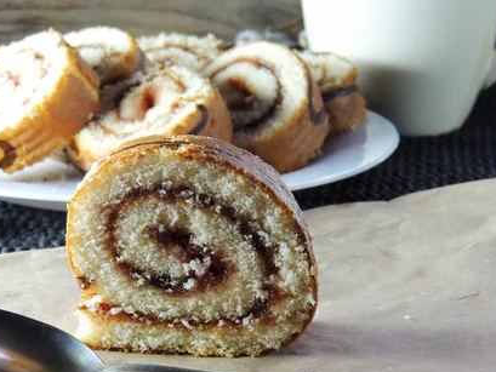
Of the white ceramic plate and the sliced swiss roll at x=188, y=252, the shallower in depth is the sliced swiss roll.
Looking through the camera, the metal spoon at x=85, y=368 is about 40.5 cm away.
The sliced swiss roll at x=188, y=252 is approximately 6.7 cm in width.
